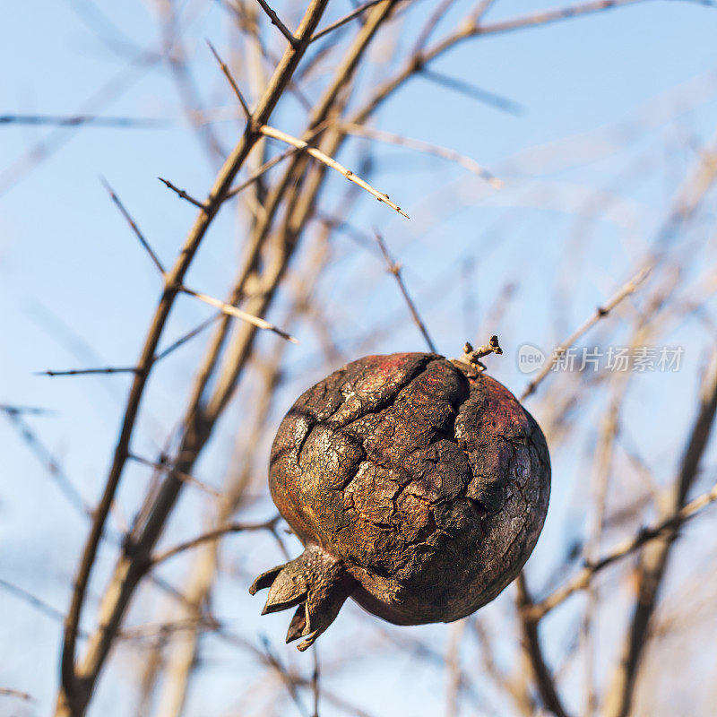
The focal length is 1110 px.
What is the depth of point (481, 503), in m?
0.264
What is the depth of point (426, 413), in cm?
26.9
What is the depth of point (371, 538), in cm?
26.4
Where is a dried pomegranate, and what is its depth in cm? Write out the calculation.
Location: (403, 492)
Endpoints: (263, 613), (513, 398)
Size in pixels = √((513 - 263)² + (613 - 398)²) = 330 px
Physical size ≈ 8.0 cm
Distance from the camera = focal length × physical size / size in pixels = 1110 × 8.0 / 330 = 26.9 cm
